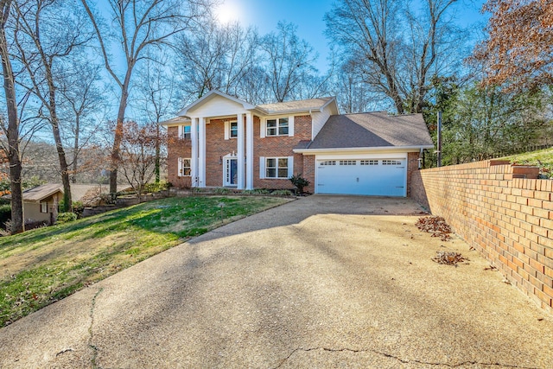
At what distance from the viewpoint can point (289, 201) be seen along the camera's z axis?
11.5 meters

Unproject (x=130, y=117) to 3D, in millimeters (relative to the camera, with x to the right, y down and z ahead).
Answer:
(-10091, -4584, 19031)

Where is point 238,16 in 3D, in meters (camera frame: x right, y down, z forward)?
(-3.32, -14.82, 24.42)

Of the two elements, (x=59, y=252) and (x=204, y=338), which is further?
(x=59, y=252)

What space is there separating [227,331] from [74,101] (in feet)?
52.4

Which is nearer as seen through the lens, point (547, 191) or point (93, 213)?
point (547, 191)

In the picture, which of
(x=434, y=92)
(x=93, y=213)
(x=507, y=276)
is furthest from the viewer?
(x=434, y=92)

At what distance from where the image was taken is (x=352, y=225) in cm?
656

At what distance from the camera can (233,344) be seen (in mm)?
2287

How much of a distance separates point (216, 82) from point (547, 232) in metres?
27.1

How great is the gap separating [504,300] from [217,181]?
15.6 meters

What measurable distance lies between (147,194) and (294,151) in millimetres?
8505

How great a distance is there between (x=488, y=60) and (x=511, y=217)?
1099 cm

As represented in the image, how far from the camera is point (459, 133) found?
15977 millimetres

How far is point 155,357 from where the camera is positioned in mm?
2203

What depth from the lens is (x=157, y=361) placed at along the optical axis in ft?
7.05

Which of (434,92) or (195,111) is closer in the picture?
(195,111)

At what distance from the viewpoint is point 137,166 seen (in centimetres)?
1455

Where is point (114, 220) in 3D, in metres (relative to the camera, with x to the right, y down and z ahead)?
(-5.52, 1.24, 9.41)

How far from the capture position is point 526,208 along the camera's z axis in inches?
111

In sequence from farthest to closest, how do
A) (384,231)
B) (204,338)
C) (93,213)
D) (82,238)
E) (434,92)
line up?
(434,92) → (93,213) → (82,238) → (384,231) → (204,338)

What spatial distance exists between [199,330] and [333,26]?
26.9m

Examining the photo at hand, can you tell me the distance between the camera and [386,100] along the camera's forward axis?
2423 centimetres
